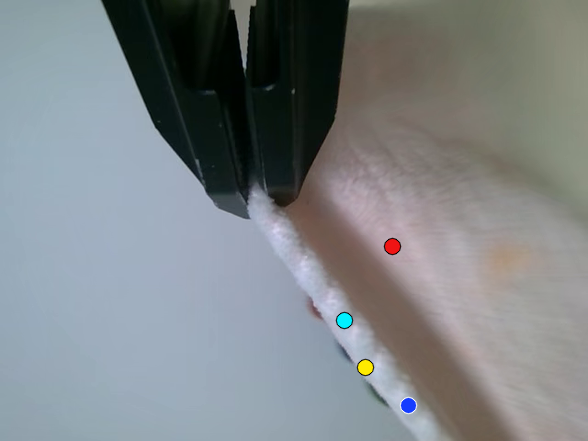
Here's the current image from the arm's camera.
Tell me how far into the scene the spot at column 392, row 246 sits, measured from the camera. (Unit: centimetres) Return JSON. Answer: {"result_cm": 9.9}
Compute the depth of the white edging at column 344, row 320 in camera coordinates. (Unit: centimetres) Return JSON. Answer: {"result_cm": 7.1}
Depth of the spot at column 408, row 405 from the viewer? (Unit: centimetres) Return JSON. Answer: {"result_cm": 7.1}
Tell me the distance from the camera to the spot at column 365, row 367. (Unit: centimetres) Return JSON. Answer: {"result_cm": 7.4}
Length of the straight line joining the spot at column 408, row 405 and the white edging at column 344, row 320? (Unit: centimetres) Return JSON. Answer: {"result_cm": 2.1}
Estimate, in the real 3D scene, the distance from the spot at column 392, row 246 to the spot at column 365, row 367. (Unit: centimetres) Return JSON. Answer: {"result_cm": 3.6}
